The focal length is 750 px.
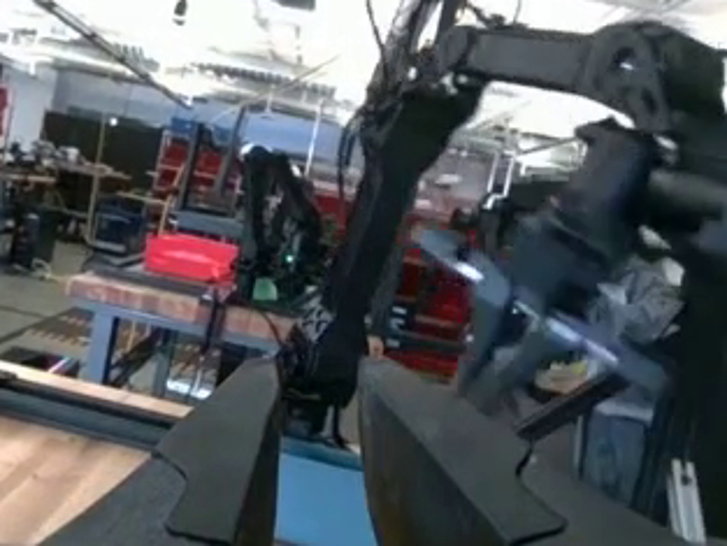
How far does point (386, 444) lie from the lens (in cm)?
9.0

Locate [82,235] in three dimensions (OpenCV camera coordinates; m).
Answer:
(-2.183, -0.290, 5.602)

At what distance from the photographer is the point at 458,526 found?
0.07 meters

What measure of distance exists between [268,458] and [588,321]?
16.86 inches

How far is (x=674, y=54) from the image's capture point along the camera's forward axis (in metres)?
0.48

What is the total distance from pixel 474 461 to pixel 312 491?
0.57 meters

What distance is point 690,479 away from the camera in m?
0.76

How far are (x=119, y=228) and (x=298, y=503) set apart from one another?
5272 millimetres

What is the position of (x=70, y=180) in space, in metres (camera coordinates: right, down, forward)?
(-2.255, -0.717, 5.541)

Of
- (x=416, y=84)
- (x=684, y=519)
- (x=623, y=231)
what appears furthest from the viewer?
(x=684, y=519)

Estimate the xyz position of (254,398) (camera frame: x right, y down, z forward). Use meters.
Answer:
(-0.013, 0.015, 0.089)

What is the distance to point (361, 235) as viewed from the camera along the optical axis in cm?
72.0

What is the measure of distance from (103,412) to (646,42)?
62.1 centimetres

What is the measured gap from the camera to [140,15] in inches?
202.15

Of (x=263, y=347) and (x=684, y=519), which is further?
(x=263, y=347)

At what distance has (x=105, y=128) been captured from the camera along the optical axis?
5316 millimetres

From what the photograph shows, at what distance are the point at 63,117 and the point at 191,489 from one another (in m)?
5.87

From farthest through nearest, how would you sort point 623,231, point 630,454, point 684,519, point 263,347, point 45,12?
point 45,12 > point 263,347 > point 630,454 > point 684,519 > point 623,231

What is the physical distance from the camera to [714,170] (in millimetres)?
450

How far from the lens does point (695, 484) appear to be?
0.76 metres

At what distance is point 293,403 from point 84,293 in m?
1.21

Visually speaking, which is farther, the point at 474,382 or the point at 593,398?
the point at 593,398

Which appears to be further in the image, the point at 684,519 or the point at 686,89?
the point at 684,519
